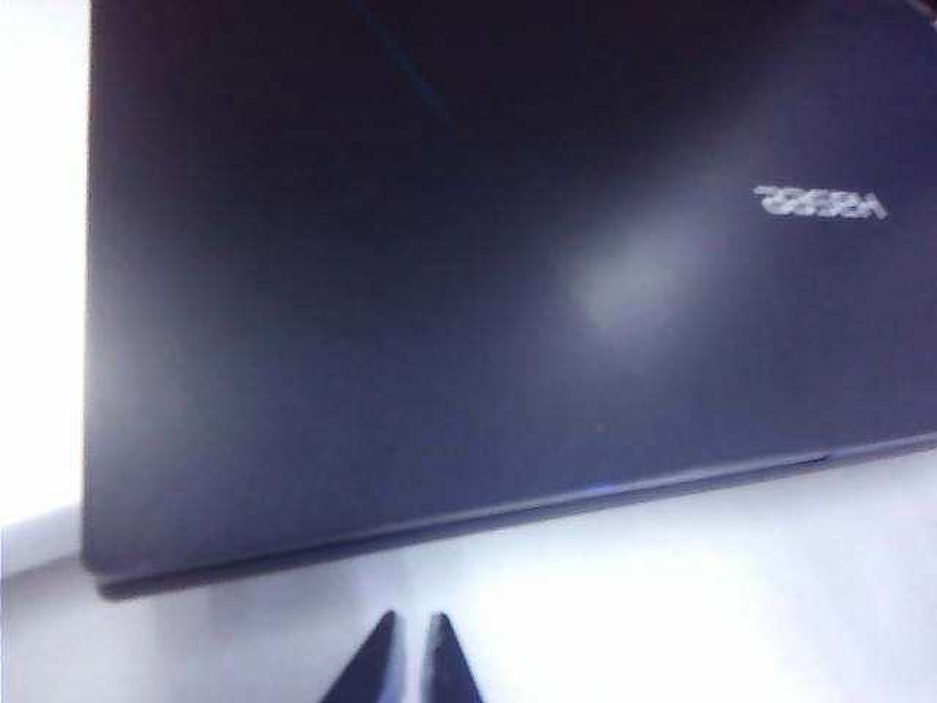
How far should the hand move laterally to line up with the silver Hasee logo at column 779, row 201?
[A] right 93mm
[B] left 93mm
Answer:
A
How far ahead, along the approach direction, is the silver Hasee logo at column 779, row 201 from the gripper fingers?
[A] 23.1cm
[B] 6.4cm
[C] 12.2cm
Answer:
C
